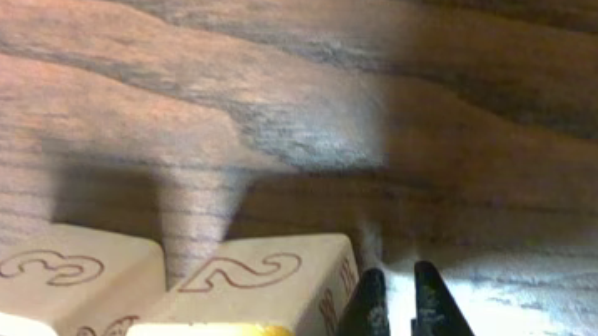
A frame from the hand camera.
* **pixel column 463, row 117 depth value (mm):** 91
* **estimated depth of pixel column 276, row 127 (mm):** 105
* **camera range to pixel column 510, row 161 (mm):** 91
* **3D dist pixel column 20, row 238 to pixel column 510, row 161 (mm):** 112
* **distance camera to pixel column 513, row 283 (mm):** 98
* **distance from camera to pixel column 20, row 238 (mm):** 138
